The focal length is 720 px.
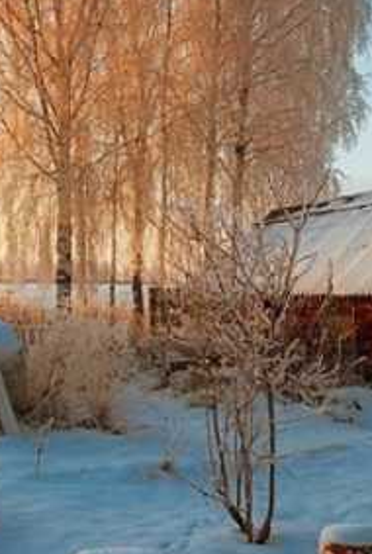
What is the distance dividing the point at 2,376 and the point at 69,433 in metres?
0.83

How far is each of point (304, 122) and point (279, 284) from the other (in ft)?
32.7

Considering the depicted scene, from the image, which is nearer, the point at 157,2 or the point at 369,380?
the point at 369,380

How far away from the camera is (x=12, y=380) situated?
6908 millimetres

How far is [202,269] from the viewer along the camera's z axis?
435 cm

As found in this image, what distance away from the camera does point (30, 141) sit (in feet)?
40.6

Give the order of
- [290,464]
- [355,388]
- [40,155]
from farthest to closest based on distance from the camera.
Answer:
[40,155], [355,388], [290,464]

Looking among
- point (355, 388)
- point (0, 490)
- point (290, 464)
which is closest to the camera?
point (0, 490)

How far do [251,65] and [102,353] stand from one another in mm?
7346

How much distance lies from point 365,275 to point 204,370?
5710mm

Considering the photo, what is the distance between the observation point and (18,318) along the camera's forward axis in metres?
9.77

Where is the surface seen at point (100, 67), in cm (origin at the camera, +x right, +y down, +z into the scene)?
(-155, -382, 1280)

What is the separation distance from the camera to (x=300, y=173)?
13397 mm

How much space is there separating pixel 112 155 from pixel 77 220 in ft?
4.55

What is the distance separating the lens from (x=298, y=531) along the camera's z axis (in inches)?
170

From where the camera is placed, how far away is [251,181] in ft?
44.8

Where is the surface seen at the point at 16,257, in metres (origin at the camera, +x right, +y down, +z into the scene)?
(-3.06, -0.37, 12.82)

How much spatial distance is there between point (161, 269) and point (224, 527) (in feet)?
9.88

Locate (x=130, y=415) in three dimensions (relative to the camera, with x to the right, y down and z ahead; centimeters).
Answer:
(-59, 145, 759)

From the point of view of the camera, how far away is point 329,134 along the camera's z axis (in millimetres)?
14258

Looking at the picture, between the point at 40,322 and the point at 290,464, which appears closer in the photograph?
the point at 290,464

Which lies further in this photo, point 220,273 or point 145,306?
point 145,306

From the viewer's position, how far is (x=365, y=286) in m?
9.65
